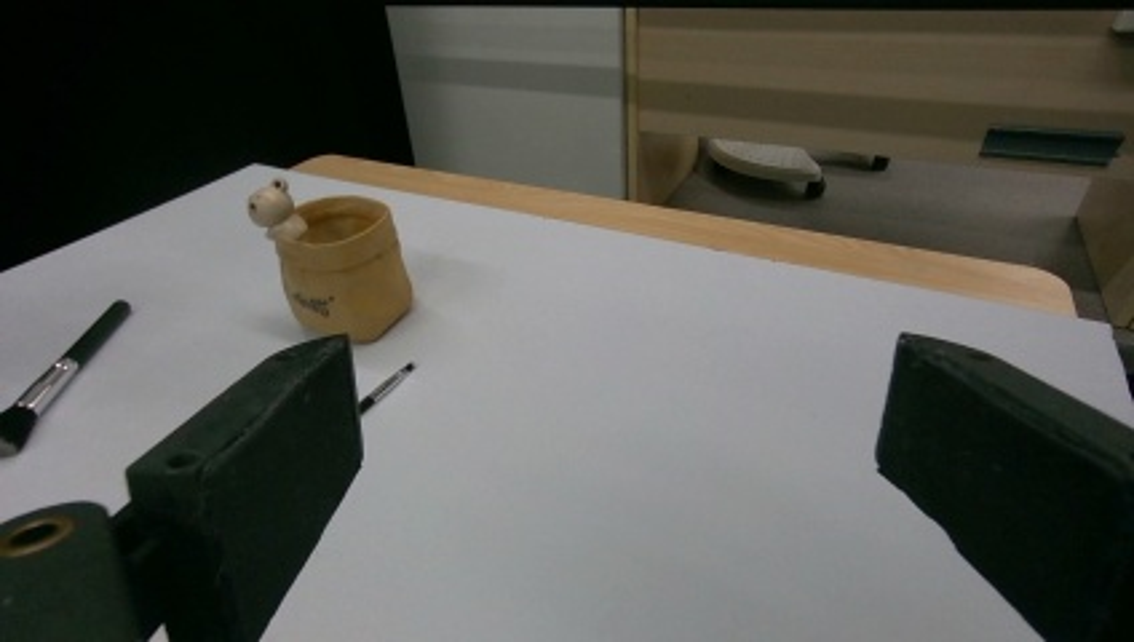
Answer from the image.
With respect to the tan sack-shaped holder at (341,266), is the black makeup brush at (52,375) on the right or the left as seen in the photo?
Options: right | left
left

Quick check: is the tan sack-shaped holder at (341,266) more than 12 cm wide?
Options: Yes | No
No

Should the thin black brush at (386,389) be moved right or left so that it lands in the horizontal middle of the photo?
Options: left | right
right

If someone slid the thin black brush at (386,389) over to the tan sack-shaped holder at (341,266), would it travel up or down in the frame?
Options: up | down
up

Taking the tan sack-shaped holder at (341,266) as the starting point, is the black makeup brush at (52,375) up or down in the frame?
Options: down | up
down

